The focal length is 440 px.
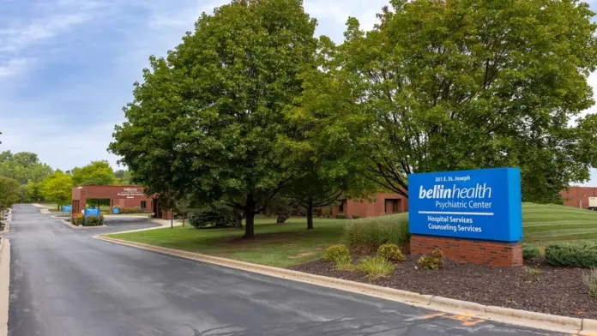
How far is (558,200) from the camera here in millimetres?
15633

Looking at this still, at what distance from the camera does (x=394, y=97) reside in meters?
14.6

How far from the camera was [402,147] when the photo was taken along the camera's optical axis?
15906 millimetres

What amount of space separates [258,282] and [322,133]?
6.49 metres

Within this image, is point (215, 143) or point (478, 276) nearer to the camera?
point (478, 276)

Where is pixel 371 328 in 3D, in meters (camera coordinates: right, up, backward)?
(1.10, -2.41, -6.60)

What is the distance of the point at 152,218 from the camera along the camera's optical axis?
56812 millimetres

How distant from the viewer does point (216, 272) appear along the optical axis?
13.1 metres

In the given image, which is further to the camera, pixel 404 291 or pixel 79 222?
pixel 79 222

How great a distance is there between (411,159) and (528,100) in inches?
160

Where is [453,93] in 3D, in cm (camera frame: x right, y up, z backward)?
(527, 252, -1500)

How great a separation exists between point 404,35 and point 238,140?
7.08m

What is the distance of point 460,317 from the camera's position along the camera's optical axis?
23.5ft

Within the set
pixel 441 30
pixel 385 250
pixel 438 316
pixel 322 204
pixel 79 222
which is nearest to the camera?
pixel 438 316

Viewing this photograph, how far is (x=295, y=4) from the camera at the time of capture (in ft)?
66.0

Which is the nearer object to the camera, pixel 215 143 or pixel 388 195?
pixel 215 143

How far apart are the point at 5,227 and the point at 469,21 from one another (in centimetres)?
4634

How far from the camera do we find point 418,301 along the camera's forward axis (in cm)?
836

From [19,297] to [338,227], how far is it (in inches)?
799

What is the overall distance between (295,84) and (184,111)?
4.92 m

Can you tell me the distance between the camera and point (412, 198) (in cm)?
1250

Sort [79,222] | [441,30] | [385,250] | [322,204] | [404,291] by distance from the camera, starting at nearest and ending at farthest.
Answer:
[404,291], [385,250], [441,30], [322,204], [79,222]

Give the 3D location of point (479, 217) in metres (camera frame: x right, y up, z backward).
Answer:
(4.29, -1.17, -10.48)
